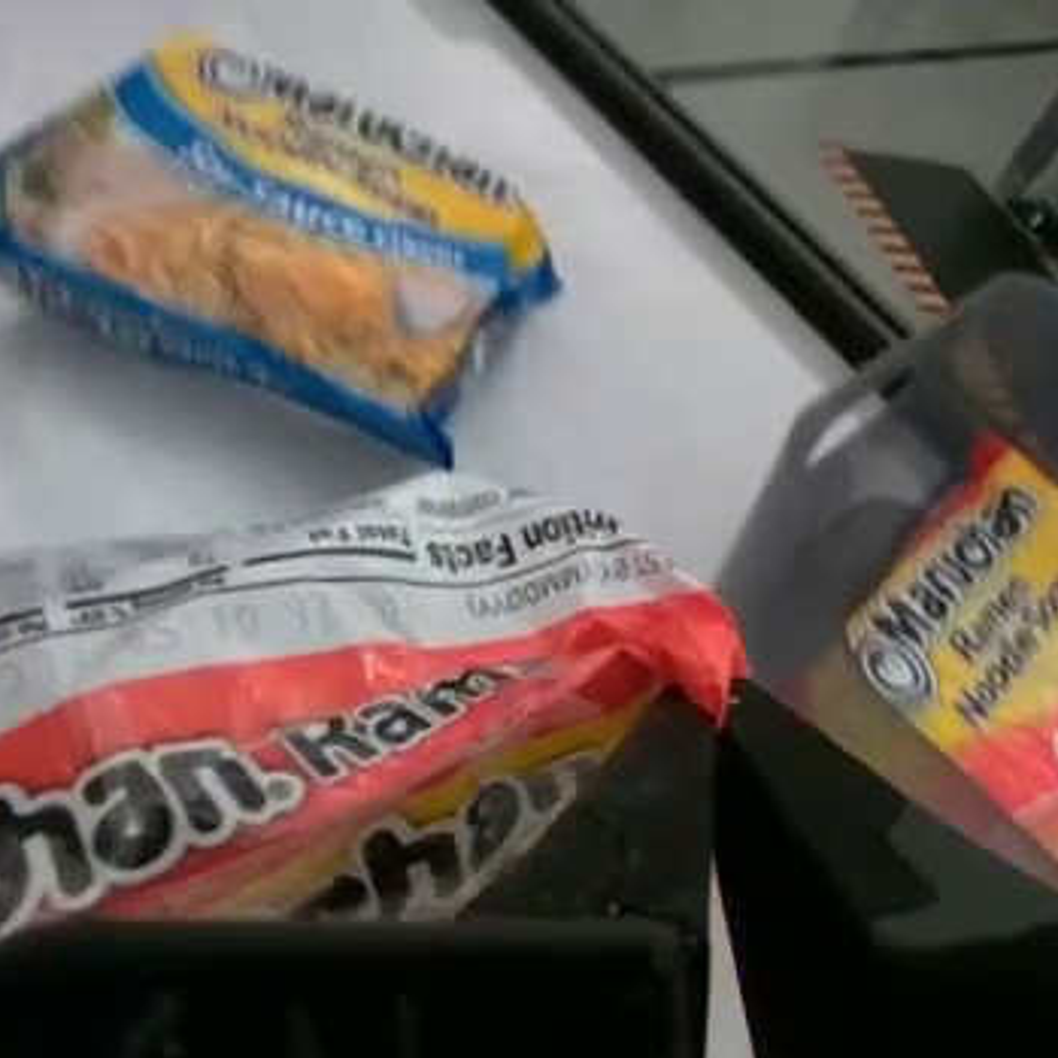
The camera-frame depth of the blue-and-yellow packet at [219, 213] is 24.7 centimetres.
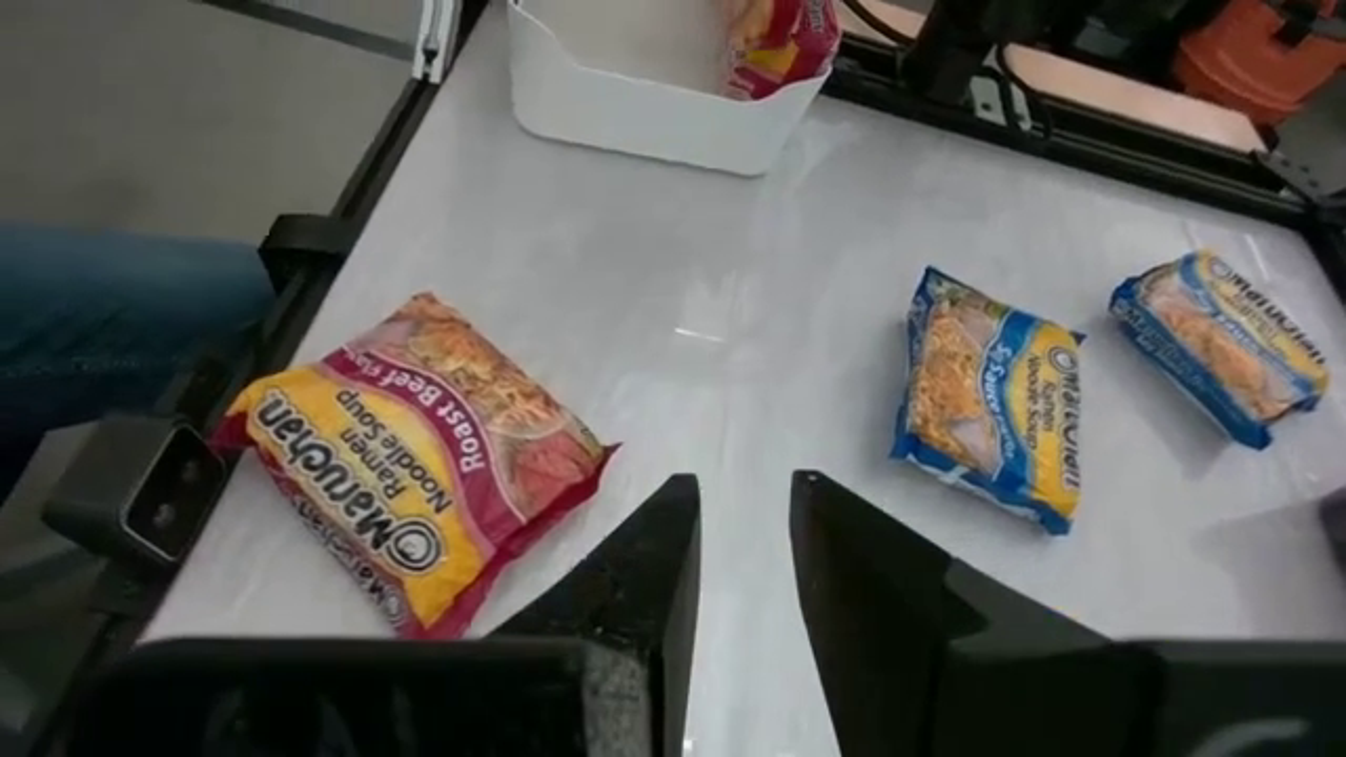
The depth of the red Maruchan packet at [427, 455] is 26.9 centimetres.
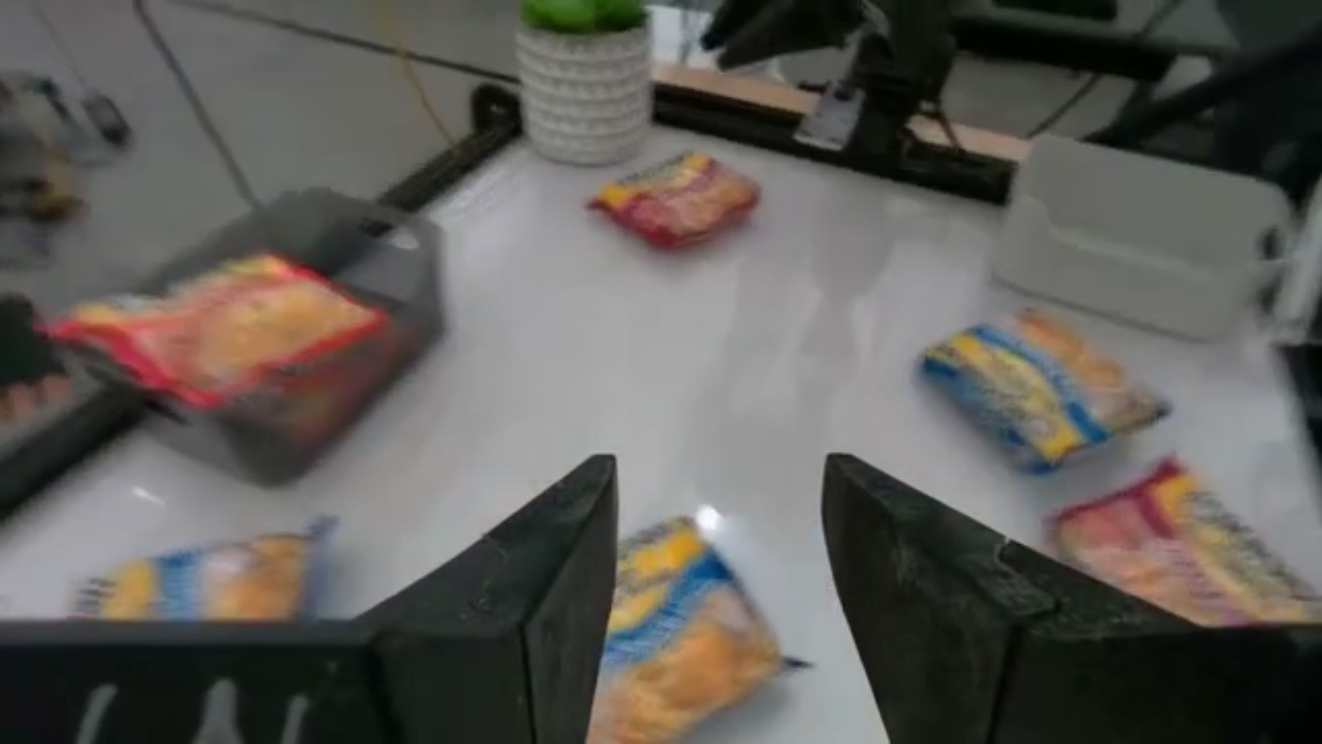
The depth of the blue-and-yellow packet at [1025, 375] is 45.4 centimetres.
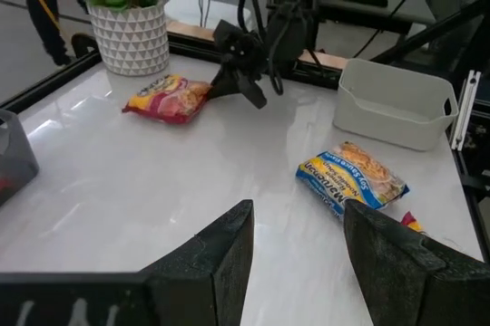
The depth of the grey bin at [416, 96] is 56.6 centimetres.
